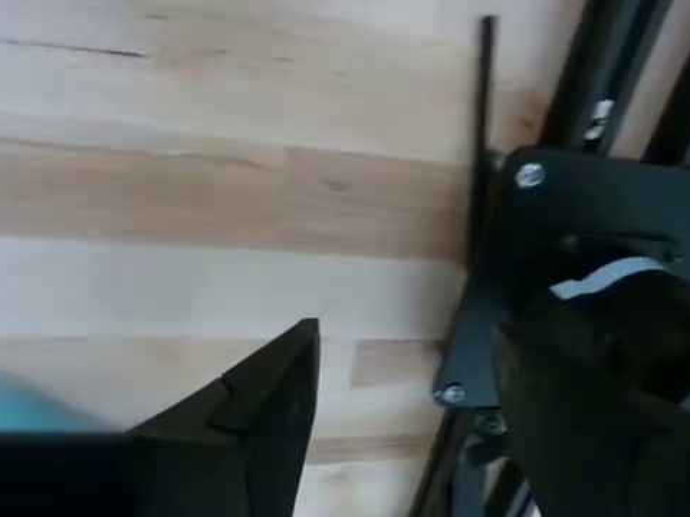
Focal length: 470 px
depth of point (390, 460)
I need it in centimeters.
about 26.8 centimeters
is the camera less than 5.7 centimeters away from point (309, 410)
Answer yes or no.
no
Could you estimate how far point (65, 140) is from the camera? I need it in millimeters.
about 160 millimeters
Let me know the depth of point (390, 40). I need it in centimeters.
about 16.3 centimeters
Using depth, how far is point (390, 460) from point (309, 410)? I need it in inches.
about 7.7 inches
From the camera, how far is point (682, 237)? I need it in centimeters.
about 19.7 centimeters
